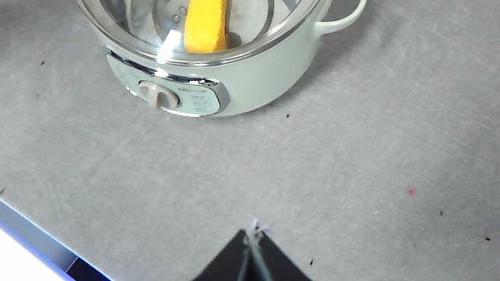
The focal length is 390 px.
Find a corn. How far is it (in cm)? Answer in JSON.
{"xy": [208, 2], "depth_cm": 38.6}
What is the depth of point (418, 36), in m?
0.473
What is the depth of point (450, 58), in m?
0.466
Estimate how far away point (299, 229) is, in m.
0.423
